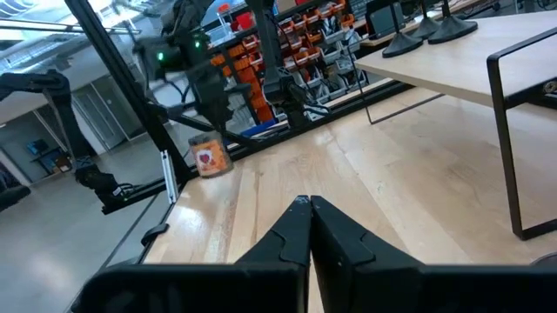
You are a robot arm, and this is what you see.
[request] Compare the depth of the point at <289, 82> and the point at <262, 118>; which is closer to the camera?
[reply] point at <289, 82>
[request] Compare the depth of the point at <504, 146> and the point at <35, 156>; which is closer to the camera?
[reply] point at <504, 146>
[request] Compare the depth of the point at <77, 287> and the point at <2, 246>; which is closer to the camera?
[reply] point at <77, 287>
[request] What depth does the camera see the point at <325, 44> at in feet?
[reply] 7.8
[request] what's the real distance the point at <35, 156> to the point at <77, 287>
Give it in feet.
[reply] 10.8
